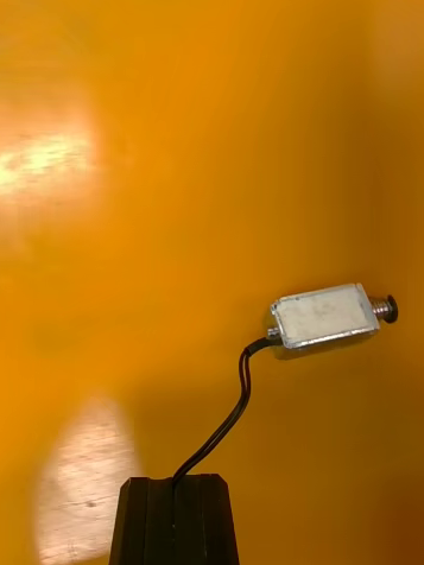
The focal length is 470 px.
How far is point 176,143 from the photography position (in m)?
0.10

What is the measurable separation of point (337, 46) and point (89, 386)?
0.306ft

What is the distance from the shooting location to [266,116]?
9.9cm

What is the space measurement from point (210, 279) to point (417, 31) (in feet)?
0.22

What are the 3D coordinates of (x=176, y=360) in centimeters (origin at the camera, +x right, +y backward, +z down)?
(-0.9, -11.2, 1.9)

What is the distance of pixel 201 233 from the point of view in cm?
10.4

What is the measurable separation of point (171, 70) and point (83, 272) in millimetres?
47

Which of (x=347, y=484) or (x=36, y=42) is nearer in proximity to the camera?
(x=36, y=42)

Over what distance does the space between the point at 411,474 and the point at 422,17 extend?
0.11 meters

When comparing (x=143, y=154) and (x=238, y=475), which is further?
(x=238, y=475)

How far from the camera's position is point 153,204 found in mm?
101

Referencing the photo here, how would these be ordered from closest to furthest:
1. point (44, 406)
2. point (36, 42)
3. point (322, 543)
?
point (36, 42)
point (44, 406)
point (322, 543)

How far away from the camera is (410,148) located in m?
0.10

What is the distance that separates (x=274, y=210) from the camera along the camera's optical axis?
105mm

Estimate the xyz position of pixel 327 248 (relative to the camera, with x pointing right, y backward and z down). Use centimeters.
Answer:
(2.6, -10.9, -0.8)

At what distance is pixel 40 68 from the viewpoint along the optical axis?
91 millimetres

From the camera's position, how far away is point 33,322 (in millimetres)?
105

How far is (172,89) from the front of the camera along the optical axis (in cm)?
9.5

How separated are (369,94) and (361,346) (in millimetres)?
58

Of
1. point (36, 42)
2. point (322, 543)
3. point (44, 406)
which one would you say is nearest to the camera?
point (36, 42)

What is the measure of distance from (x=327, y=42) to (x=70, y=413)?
0.333 ft

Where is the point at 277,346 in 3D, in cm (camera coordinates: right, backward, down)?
(1.5, -11.3, 1.5)
